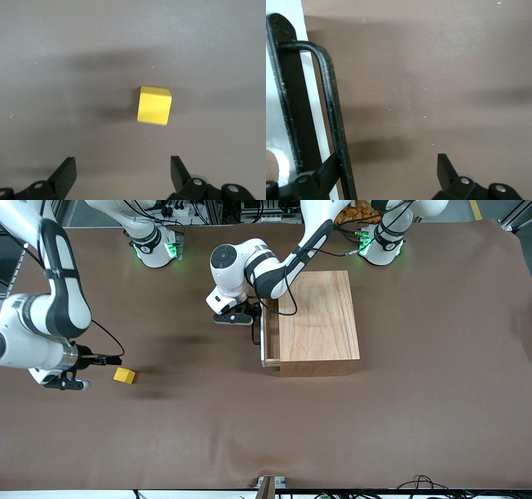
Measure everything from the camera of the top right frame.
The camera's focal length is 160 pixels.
Quick one: fingertip distance to the black bar handle located at 333,112, in inches? Digits only.
3.0
